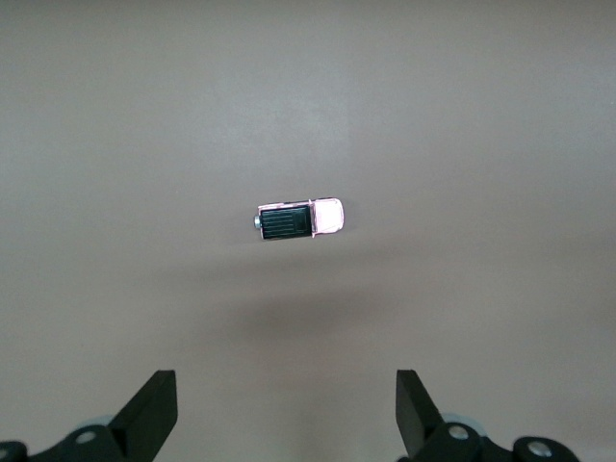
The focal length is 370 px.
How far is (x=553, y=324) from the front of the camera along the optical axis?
0.627 meters

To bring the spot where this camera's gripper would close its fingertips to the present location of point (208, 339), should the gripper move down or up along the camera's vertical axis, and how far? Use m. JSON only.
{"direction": "down", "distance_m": 0.107}

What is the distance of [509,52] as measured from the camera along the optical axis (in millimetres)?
559

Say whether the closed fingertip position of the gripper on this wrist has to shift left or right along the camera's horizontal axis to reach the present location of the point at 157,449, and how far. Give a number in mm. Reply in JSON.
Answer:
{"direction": "left", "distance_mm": 45}

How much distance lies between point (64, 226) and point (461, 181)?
2.032 ft

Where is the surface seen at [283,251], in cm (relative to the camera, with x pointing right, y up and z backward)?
(-4.3, -2.6, -58.9)

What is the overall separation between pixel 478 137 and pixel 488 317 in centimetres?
29.5

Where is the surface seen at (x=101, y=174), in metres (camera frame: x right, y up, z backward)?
(-0.315, 0.091, -0.558)

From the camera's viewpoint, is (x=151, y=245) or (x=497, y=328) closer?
(x=151, y=245)

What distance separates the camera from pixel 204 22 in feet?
1.749

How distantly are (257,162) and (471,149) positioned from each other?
0.331 m

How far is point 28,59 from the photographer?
1.737ft

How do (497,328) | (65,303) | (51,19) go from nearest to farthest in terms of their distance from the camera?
(51,19), (65,303), (497,328)

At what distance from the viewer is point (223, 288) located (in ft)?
1.945

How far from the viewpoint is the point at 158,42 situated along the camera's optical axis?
1.753 feet

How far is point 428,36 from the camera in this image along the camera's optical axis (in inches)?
21.65

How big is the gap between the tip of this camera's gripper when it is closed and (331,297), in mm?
443

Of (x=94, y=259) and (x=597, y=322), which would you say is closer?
(x=94, y=259)

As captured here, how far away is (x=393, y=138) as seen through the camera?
1.870 feet

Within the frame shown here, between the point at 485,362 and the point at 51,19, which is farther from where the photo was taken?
the point at 485,362

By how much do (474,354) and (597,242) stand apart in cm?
27.4

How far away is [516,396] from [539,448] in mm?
665

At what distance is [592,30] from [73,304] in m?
0.903

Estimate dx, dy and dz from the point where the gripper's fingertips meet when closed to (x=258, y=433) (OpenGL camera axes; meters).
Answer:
(-0.079, -0.276, -0.468)

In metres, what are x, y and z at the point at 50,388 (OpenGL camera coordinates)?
(-0.425, -0.250, -0.604)

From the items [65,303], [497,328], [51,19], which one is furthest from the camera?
[497,328]

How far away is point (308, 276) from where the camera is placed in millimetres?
597
